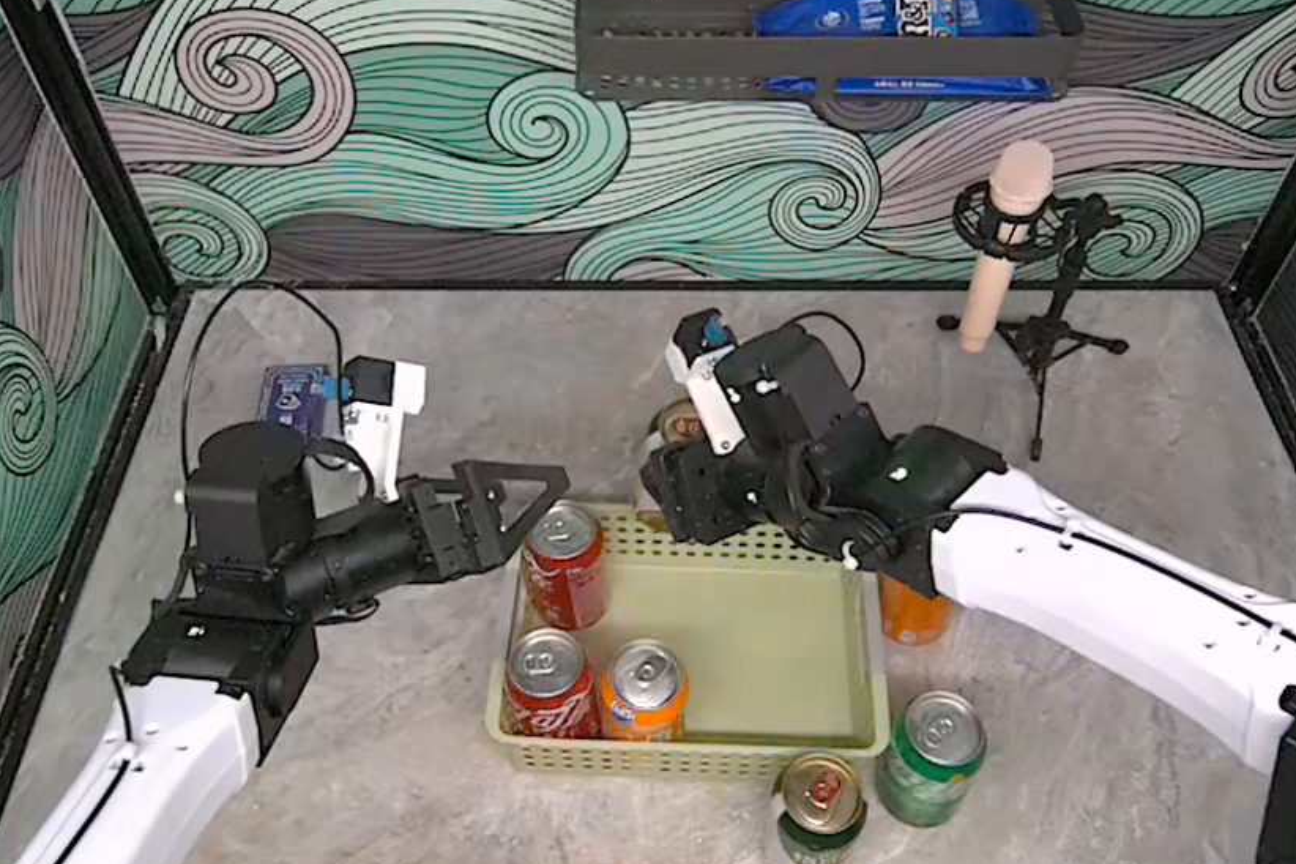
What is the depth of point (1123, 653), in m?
0.525
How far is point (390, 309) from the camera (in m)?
1.223
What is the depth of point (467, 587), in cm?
100.8
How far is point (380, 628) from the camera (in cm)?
97.9
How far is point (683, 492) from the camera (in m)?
0.744
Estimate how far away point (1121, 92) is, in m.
1.099
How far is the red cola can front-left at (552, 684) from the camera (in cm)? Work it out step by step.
True size ≈ 8.2 cm
Endpoints: (552, 626), (552, 741)
Size in pixels = 741 - 626 = 115 px
Focal length ≈ 1150 px
Distance from the camera = focal length × true size / size in pixels = 1150 × 8.2 / 115 = 82.0 cm
